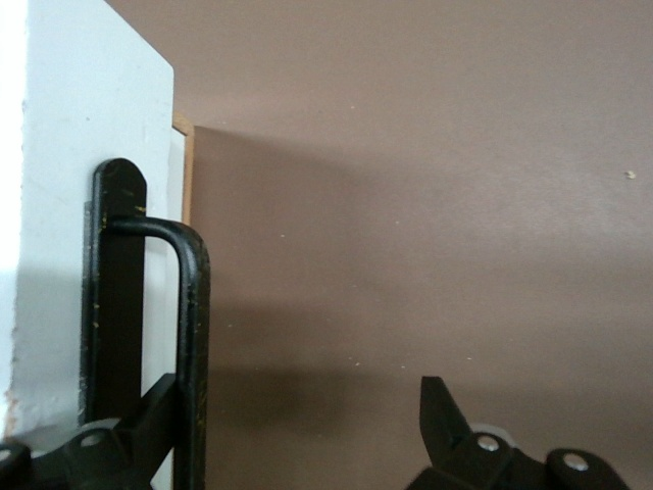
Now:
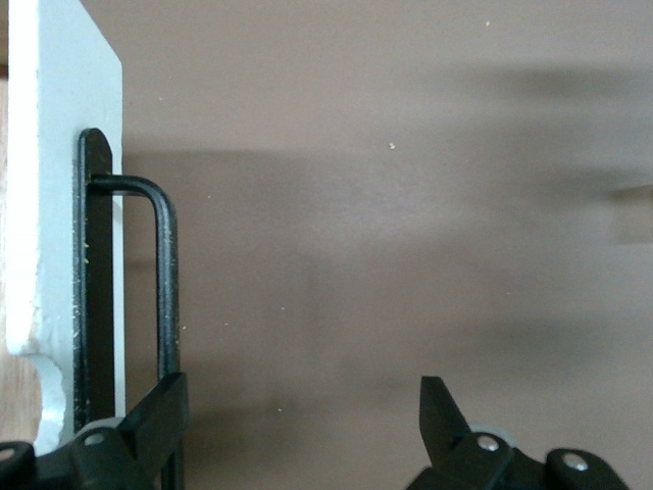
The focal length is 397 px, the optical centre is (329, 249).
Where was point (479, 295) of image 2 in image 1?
out of view
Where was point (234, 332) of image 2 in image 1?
[413, 378]
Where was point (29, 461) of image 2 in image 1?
on the gripper
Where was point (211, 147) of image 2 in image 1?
[406, 165]
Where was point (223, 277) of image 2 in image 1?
[407, 315]
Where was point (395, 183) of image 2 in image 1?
[632, 223]
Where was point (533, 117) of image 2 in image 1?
out of view
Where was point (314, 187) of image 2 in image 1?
[525, 221]
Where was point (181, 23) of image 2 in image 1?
[383, 20]
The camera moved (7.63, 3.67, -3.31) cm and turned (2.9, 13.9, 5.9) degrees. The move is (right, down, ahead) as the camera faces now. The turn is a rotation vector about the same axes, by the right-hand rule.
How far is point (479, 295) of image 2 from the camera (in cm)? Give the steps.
Same point in image 1: out of view, so can't triangulate
Depth ≈ 34.1 cm
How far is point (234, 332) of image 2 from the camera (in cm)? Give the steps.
Same point in image 1: (413, 378)
Lens distortion: small
With the camera's turn undone = (413, 378) rotated by (-2.9, -13.9, -5.9) degrees = (330, 393)
Parallax in x = 330 - 234 = 96 px
Pixels from centre = 330 - 329 = 1 px
Depth = (focal length · move right - pixels from centre · move ahead) / parallax = (397 · 7.63 - 1 · (-3.31)) / 96 = (3029.11 - (-3.31)) / 96 = 3032.42 / 96 = 31.6 cm
